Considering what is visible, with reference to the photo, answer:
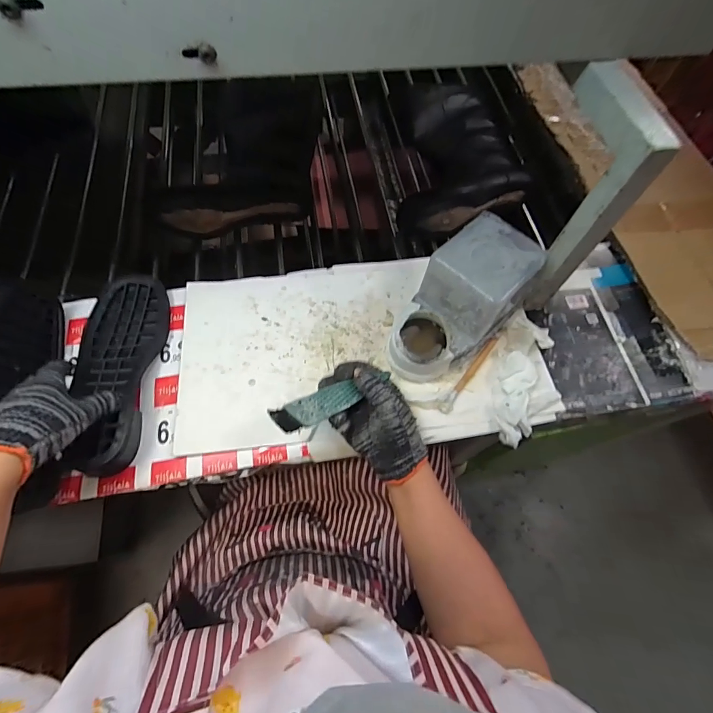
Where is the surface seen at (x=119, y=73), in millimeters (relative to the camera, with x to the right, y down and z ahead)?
(-196, -233, 320)

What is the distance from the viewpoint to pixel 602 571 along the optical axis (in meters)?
1.14

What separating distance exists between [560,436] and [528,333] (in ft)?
2.62

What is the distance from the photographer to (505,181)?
0.62 m

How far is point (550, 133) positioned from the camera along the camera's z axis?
2.419 feet

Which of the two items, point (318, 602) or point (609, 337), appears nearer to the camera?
point (318, 602)

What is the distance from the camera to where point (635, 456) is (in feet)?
3.57

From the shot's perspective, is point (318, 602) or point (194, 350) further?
point (194, 350)

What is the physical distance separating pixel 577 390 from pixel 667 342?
15.9 cm

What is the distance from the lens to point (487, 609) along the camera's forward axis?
35.1 cm

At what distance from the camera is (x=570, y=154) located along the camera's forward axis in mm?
727

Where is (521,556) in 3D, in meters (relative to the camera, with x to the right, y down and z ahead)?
(0.490, 0.593, 1.150)

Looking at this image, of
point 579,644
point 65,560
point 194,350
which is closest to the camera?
point 194,350

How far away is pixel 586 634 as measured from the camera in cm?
106.0

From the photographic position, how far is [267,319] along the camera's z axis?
52.1 centimetres

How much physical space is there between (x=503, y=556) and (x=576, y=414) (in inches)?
33.86

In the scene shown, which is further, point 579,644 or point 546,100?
point 579,644

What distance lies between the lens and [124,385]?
0.45m

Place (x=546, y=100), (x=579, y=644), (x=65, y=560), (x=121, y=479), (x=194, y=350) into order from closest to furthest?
1. (x=121, y=479)
2. (x=194, y=350)
3. (x=546, y=100)
4. (x=65, y=560)
5. (x=579, y=644)

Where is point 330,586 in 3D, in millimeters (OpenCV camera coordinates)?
(-18, 157, 265)

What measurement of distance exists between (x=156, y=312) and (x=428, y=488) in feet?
1.34

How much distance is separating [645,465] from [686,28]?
3.534 feet

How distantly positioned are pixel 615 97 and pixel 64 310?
2.169 feet
